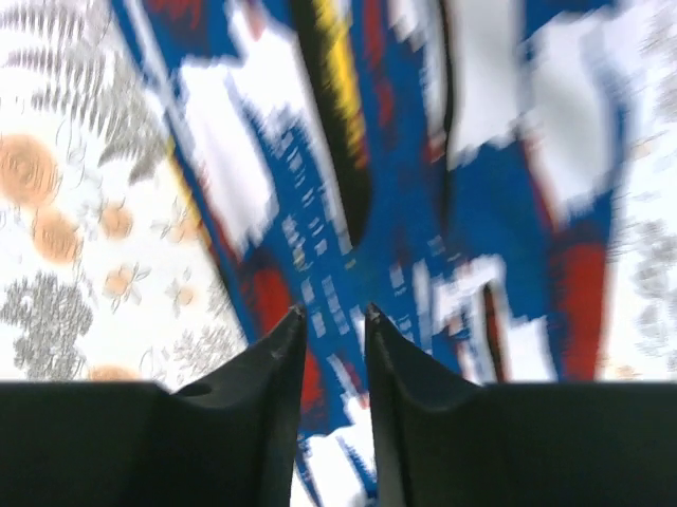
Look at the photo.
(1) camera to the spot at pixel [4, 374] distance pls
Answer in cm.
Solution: Close to 27.1 cm.
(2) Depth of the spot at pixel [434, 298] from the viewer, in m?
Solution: 0.241 m, roughly.
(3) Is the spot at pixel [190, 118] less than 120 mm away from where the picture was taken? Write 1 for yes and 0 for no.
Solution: 0
